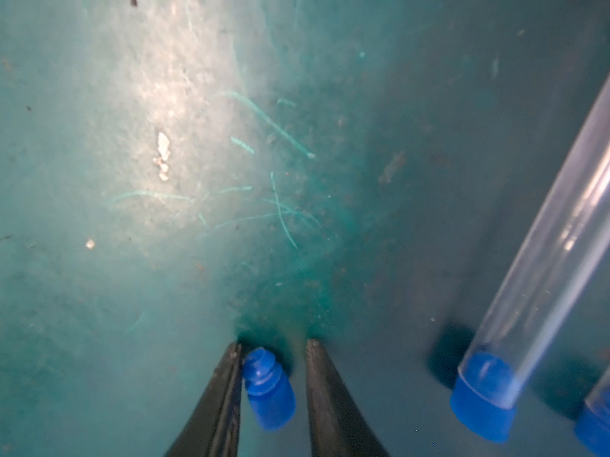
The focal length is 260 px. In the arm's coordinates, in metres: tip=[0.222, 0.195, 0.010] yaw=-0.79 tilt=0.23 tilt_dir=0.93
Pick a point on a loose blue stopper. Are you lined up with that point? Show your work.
Loose blue stopper: at (268, 391)
Spot straight below the gripper: (269, 360)
Offset right in the image ≈ 0.000 m
Offset up in the image ≈ -0.004 m
Image right, in the arm's axes = (cos(yaw), sin(yaw)) = (cos(-0.79), sin(-0.79)) = (0.704, -0.710)
Image up, in the arm's axes = (-sin(yaw), cos(yaw)) = (0.710, 0.704)
Move = offset right · image right + offset up · image up = 0.000 · (0.704, -0.710) + (-0.004) · (0.710, 0.704) = (-0.003, -0.003) m
New position = tip + move = (0.222, 0.195) + (-0.003, -0.003) = (0.219, 0.192) m
Distance to move = √((-0.003)² + (-0.003)²) = 0.004 m
Lined up (within 0.02 m)? 0.004 < 0.02, so yes
